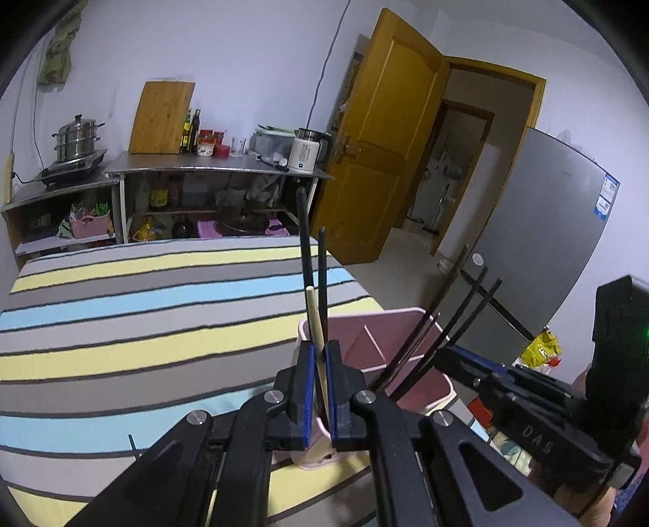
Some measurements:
Input: What's the distance from my viewpoint to pixel (214, 126)? A rough figure will do. Spell it out.
Output: Forty-seven inches.
Input: Estimate the distance from the camera to pixel (483, 173). A rough figure will do. Spell it out.
Output: Eighty-eight inches.
Input: What's the length of the vector from pixel (396, 86) to pixel (359, 442)? A rough figure will do. Spell it out.
Output: Seventy-one inches.
